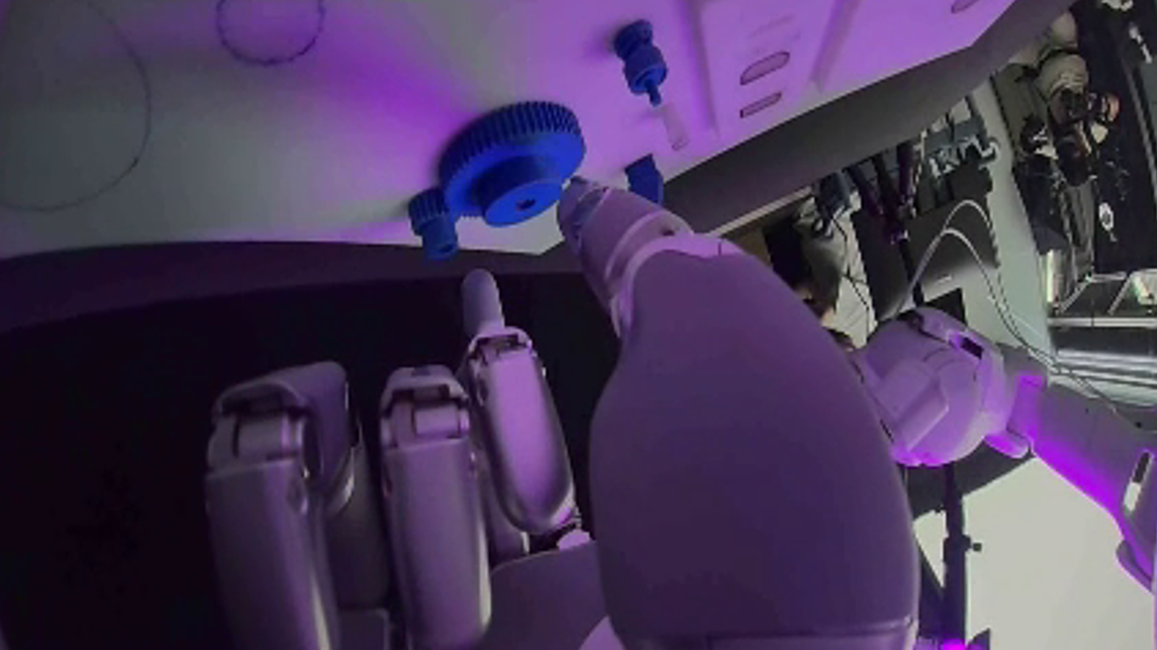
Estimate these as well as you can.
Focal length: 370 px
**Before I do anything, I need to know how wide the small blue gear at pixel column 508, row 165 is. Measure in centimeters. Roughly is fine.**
Looks like 6 cm.

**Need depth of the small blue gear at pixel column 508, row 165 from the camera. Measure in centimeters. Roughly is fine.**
I'd estimate 14 cm.

